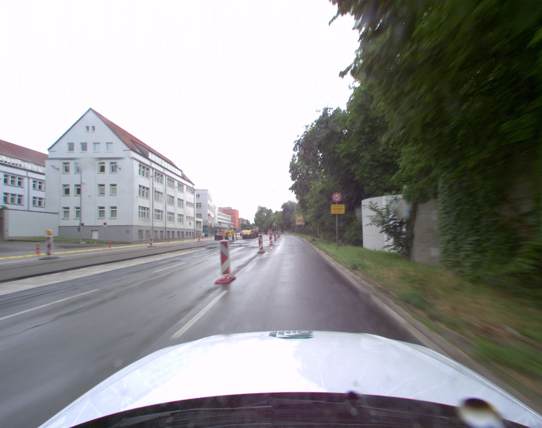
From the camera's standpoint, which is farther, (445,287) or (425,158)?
(425,158)

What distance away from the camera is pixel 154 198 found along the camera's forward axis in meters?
55.3

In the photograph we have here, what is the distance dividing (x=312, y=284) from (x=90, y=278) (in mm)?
7565

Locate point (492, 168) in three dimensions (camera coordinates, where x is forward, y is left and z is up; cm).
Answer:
(722, -622, 126)

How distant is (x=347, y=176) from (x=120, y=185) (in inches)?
1510

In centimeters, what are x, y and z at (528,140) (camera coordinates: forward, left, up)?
(574, -576, 161)

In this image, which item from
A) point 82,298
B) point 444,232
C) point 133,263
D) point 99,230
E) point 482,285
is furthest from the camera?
point 99,230

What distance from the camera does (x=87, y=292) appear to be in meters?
7.20

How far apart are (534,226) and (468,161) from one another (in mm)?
2300

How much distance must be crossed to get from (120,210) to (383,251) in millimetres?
44007

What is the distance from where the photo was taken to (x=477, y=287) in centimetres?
558

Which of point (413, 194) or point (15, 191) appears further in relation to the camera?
point (15, 191)

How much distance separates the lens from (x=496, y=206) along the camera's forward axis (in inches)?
280

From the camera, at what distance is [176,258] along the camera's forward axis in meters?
16.0

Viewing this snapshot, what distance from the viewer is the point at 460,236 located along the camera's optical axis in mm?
7828

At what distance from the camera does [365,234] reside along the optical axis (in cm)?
2230

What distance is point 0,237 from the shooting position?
128 feet

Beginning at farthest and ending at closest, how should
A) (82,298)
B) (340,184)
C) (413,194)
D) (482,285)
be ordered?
(340,184) → (413,194) → (82,298) → (482,285)

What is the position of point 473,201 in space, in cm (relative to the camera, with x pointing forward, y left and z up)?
(762, -600, 36)

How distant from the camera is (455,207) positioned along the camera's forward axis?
8286 mm

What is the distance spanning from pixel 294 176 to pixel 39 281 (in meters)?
61.5

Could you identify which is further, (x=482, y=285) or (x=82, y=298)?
(x=82, y=298)

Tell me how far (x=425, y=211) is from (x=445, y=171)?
3730 mm
